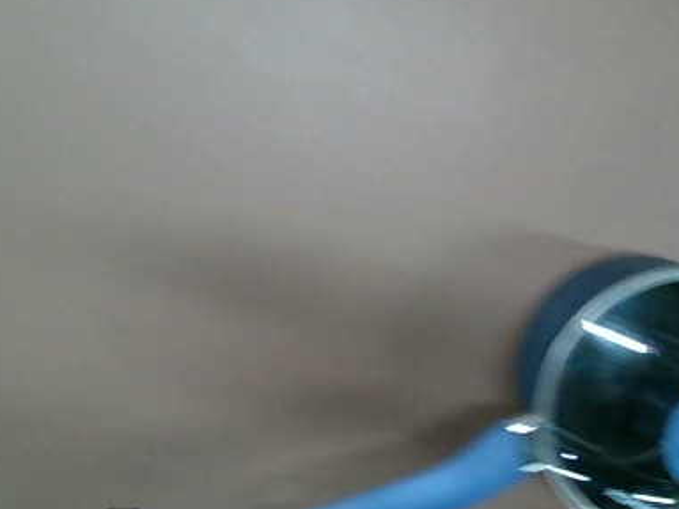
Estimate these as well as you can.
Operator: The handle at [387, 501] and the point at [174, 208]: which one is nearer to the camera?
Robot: handle at [387, 501]
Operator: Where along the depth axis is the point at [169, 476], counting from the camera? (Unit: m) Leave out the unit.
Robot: 0.485
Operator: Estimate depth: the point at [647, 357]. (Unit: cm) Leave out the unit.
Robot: 39.5
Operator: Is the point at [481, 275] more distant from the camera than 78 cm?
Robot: no
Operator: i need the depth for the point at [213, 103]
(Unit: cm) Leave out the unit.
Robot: 44.4
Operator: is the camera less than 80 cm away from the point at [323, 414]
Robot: yes
